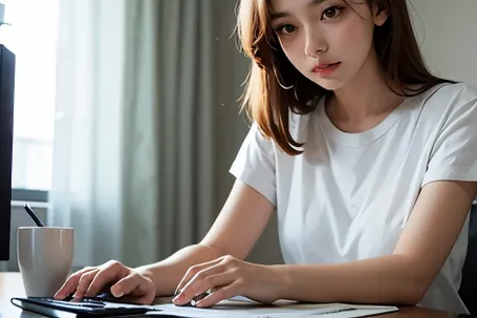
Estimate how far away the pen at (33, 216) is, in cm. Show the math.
Edges: (24, 204), (42, 227)
Actual size across the view ≈ 4.3 cm
Apparent size = √((42 − 24)² + (227 − 204)²) = 29 px
Focal length ≈ 800 px
Distance = focal length × actual size / apparent size = 800 × 4.3 / 29 = 118.6 cm
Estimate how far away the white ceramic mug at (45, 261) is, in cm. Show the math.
Edges: (45, 226), (45, 297)
Actual size across the view ≈ 9.7 cm
Apparent size = 297 − 226 = 71 px
Distance = focal length × actual size / apparent size = 800 × 9.7 / 71 = 109.3 cm
